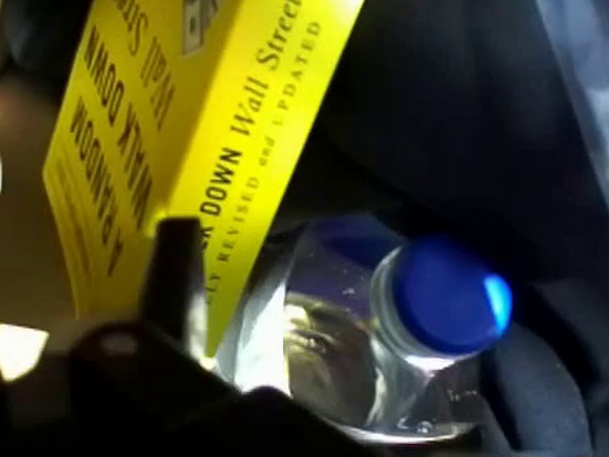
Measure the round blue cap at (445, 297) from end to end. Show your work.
True size ≈ 3.1 cm
Edges: (394, 263), (502, 335)
Apparent size = √((502 - 394)² + (335 - 263)²) = 130 px
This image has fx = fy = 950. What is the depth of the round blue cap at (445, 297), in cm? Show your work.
Distance = focal length · true size / apparent size = 950 · 3.1 / 130 = 22.7 cm
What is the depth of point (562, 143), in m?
0.224
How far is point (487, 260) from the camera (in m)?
0.238
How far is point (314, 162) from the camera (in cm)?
25.4
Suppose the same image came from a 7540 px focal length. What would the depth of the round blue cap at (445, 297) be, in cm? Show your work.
Distance = focal length · true size / apparent size = 7540 · 3.1 / 130 = 179.8 cm
